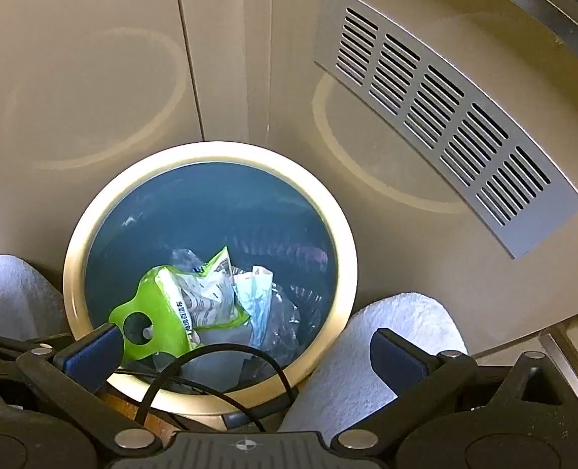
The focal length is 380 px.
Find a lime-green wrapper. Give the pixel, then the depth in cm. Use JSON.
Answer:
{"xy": [160, 312], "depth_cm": 39.0}

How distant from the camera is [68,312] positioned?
0.319 metres

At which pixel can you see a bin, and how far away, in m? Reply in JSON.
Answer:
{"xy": [209, 222], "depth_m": 0.496}

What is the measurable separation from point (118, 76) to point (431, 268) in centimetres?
34.5

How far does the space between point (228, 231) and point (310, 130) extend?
0.628 feet

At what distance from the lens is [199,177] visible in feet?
1.397

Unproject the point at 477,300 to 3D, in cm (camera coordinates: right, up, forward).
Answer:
(17.1, -5.8, 31.0)

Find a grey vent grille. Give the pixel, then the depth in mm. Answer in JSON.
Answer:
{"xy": [444, 119], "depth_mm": 236}

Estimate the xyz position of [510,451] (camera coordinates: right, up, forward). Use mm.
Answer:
(39, -36, 49)

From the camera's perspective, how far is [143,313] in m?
0.393

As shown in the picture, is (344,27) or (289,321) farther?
(289,321)

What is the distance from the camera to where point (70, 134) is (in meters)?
0.315

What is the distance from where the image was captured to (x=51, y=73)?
9.83 inches

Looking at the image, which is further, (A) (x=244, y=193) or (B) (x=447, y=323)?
(A) (x=244, y=193)

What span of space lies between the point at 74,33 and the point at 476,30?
286mm

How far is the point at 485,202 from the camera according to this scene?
0.244 metres

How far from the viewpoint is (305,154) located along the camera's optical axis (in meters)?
0.431

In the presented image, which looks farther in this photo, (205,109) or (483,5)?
(205,109)

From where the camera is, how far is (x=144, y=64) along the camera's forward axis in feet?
1.033

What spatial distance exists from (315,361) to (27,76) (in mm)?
347
